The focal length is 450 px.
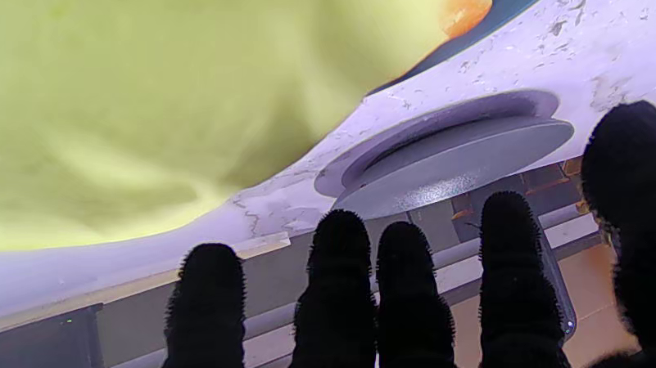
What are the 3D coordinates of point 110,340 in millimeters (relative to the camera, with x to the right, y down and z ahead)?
(-197, 145, 442)

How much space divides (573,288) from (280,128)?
1.773 feet

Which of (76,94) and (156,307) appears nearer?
(76,94)

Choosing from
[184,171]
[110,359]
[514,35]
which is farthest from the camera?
[110,359]

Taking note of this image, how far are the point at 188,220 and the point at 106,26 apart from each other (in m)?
0.081

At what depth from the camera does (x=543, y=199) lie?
560 millimetres

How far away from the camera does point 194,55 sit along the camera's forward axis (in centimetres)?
9.7

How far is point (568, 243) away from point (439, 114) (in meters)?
0.425

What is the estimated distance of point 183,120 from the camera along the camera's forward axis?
0.372 ft

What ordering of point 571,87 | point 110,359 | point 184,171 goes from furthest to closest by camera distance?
point 110,359, point 571,87, point 184,171

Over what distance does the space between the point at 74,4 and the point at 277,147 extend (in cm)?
6.6

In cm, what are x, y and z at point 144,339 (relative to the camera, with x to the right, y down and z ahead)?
(-16.8, 14.6, 44.5)

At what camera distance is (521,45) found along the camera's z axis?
0.183 m

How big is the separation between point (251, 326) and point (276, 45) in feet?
1.324

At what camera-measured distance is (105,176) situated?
0.120 m

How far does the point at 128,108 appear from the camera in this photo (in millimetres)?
103

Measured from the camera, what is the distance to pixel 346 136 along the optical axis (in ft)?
0.751

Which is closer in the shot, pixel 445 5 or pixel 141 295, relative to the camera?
pixel 445 5

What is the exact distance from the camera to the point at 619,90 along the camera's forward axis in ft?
0.948

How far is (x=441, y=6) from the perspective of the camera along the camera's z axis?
10.4 centimetres

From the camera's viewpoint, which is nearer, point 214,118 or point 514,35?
point 214,118

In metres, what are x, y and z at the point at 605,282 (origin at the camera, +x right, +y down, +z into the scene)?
(0.369, 0.131, 0.541)

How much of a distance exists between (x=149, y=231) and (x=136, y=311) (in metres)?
0.342
